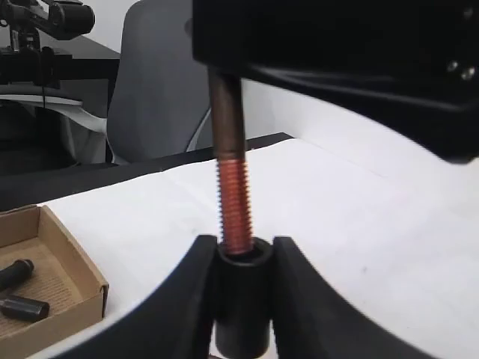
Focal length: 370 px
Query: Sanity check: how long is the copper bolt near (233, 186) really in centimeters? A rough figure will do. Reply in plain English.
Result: The longest side of the copper bolt near (233, 186) is approximately 5 cm.
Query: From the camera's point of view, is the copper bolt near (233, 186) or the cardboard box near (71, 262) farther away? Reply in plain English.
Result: Between the cardboard box near (71, 262) and the copper bolt near (233, 186), the one lying at greater depth is the cardboard box.
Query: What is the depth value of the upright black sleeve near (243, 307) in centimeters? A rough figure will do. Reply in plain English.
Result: The camera depth at the upright black sleeve near (243, 307) is 10 cm.
